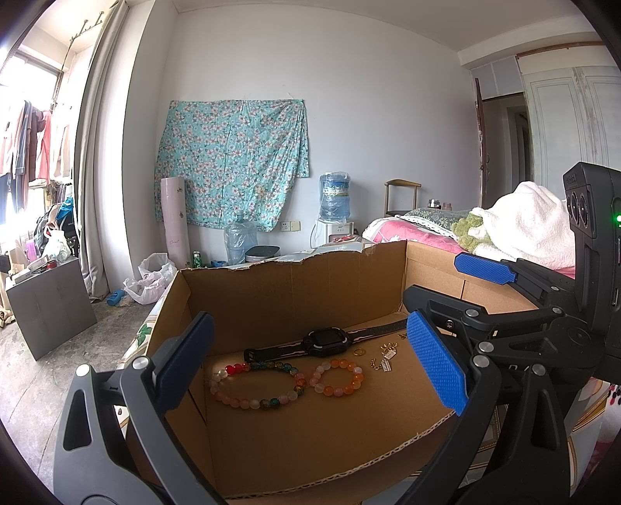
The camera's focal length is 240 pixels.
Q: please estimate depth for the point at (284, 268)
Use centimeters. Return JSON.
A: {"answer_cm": 26.1}
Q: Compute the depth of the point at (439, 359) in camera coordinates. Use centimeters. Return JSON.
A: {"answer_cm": 7.0}
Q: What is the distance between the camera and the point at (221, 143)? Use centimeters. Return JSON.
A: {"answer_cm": 177.6}
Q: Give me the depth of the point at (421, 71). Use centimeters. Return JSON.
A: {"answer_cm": 180.4}
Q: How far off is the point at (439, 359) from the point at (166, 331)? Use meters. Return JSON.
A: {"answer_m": 0.157}
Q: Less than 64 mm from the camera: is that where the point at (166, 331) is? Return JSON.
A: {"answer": false}
